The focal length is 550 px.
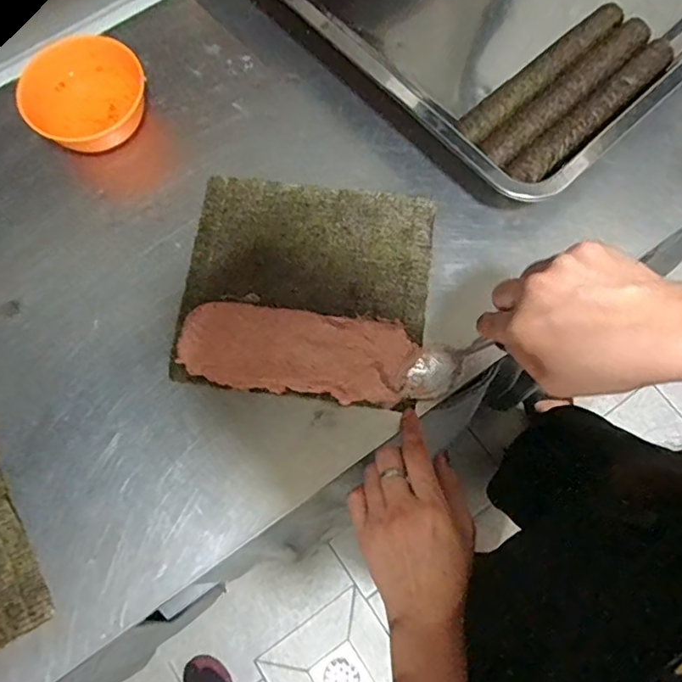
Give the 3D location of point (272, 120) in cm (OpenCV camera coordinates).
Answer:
(-6.3, -20.2, 50.9)

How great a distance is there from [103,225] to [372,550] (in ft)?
1.150

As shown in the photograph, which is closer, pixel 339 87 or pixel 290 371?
pixel 290 371

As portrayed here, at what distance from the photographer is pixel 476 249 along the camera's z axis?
1.541 ft

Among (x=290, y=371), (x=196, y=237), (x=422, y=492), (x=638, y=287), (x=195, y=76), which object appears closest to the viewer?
(x=638, y=287)

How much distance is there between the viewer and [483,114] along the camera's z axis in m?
0.472

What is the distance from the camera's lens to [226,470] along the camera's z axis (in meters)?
0.422

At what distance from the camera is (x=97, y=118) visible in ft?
1.663

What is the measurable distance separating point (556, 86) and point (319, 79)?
0.694 ft

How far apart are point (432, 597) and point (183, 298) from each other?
0.974ft

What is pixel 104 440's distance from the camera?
0.428m

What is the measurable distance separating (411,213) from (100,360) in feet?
0.939

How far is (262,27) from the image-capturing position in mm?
545

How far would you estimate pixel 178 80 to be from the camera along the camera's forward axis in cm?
52.9

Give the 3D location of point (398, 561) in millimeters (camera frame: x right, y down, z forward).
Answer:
(39, 149, 374)

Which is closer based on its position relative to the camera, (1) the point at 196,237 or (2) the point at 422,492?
(2) the point at 422,492

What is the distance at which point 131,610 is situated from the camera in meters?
0.394

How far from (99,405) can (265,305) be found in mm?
152

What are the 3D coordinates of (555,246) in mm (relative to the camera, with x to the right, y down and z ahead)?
(180, -79, 466)

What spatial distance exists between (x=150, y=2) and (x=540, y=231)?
0.451 meters

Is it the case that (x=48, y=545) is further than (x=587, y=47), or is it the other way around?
(x=587, y=47)

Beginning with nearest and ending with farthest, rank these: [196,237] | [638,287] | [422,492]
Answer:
[638,287] < [422,492] < [196,237]

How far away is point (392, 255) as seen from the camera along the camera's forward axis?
0.469 meters
